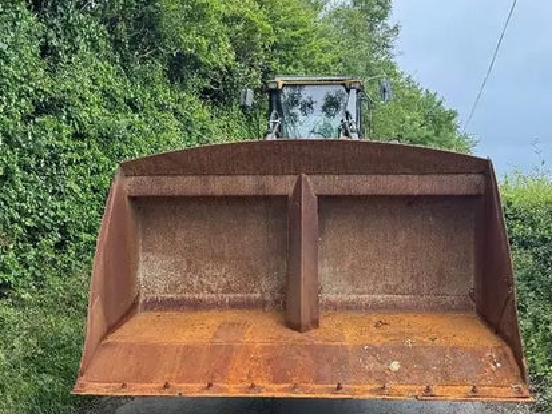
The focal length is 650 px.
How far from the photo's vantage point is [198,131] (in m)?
11.5

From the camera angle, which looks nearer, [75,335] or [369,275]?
[369,275]

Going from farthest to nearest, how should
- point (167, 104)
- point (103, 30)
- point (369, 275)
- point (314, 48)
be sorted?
point (314, 48) > point (167, 104) > point (103, 30) > point (369, 275)

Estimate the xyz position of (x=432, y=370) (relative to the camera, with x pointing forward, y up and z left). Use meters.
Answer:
(3.24, -0.82, -0.79)

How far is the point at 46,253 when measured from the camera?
6.20 meters

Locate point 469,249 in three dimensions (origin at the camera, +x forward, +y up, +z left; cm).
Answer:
(391, -26, -118)

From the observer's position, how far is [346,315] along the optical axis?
3868 millimetres

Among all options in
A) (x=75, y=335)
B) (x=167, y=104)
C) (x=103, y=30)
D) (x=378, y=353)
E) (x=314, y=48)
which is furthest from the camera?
(x=314, y=48)

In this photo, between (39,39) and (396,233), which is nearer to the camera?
(396,233)

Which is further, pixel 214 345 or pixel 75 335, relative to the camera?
pixel 75 335

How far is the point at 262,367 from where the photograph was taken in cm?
332

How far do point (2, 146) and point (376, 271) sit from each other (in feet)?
11.6

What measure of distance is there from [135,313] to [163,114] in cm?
639

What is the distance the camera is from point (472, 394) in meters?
3.09

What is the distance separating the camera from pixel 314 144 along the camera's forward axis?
374 centimetres

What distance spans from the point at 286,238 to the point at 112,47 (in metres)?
5.71

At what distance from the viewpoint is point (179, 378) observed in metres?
3.29

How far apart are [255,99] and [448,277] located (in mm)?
9308

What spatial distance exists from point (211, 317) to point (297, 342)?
66 centimetres

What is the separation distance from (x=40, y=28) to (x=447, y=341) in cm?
531

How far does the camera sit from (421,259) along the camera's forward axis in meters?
3.97

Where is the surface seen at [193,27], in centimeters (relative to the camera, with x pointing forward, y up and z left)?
(1073, 299, 138)

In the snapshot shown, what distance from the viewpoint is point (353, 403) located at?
174 inches
